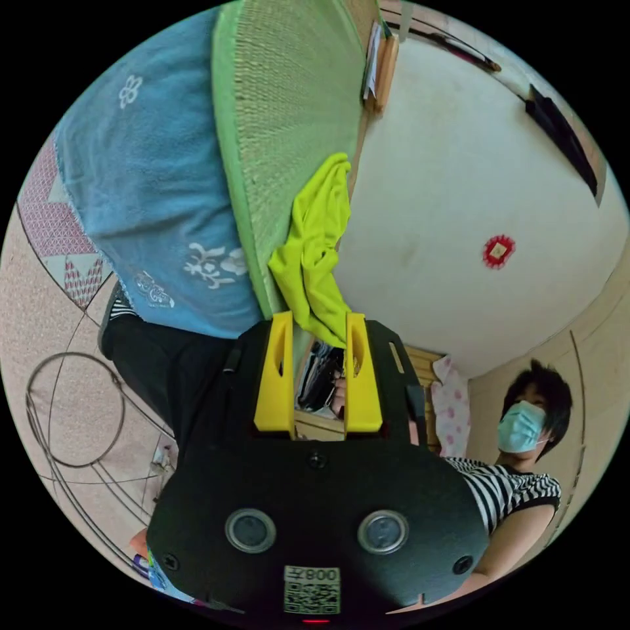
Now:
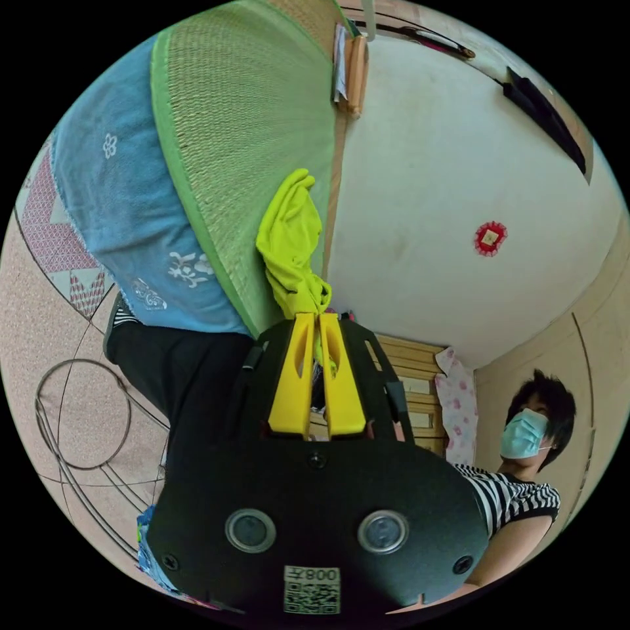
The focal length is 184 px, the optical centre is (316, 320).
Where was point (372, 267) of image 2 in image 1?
[379, 271]
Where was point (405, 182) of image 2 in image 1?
[422, 189]
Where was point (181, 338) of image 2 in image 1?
[189, 343]
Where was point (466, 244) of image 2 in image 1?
[475, 255]
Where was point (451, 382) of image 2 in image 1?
[446, 391]
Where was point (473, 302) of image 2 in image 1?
[475, 313]
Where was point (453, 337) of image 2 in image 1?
[452, 347]
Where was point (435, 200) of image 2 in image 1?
[449, 210]
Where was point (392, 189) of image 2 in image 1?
[407, 194]
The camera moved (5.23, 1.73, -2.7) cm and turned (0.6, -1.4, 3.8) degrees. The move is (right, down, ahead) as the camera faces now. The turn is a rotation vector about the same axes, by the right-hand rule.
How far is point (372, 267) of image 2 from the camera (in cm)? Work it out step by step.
Same point in image 1: (379, 271)
Lens distortion: small
Corrected for the turn = (379, 271) rotated by (-0.6, 1.4, -3.8) degrees = (381, 268)
Parallax in x = 381 - 372 = 9 px, too small to triangulate
Depth by eye ~ 135.6 cm
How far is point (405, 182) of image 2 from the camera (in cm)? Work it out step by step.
Same point in image 1: (422, 189)
Lens distortion: too large to triangulate
Depth by eye ~ 77.3 cm
